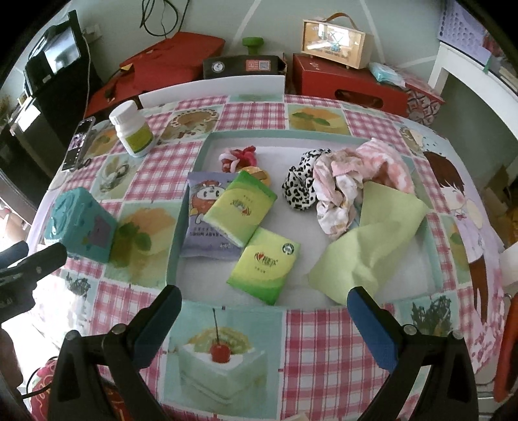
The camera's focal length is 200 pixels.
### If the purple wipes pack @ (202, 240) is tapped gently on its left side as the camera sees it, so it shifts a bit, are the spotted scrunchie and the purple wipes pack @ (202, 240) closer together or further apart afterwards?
closer together

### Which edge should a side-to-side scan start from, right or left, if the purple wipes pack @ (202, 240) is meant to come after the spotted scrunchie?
right

